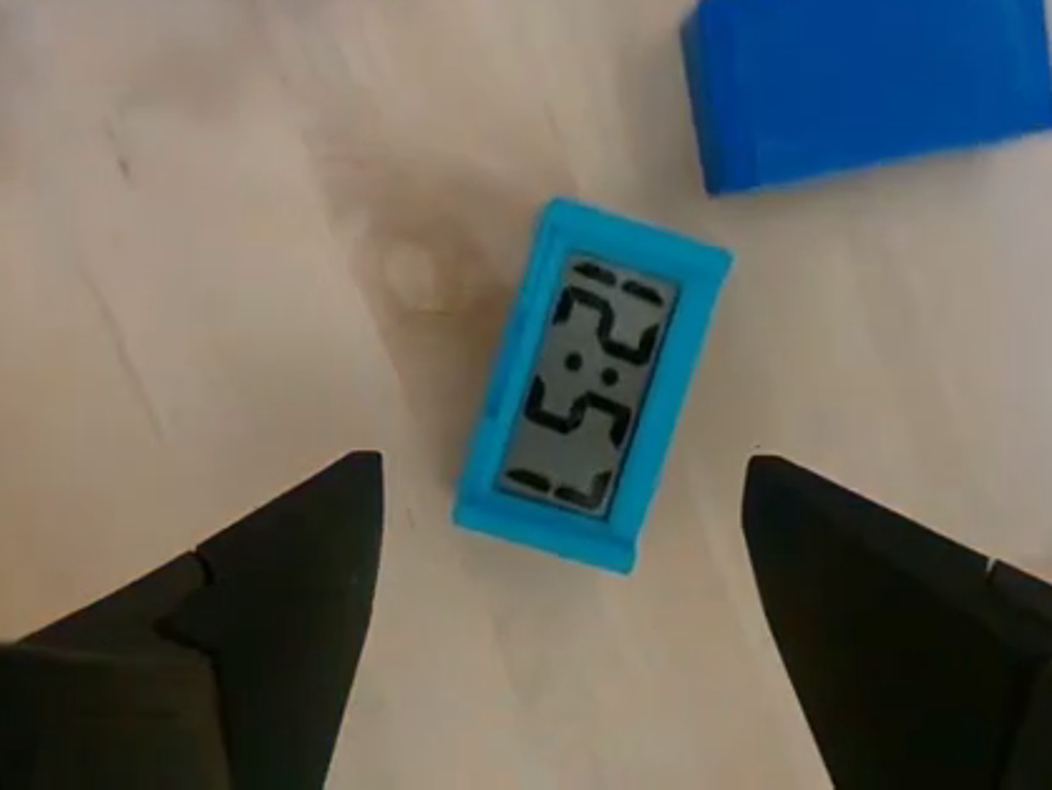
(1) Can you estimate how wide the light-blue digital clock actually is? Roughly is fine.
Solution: 0.04 meters.
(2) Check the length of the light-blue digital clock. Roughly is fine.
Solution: 0.06 meters.
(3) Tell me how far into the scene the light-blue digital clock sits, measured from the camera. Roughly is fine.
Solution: 0.15 meters.
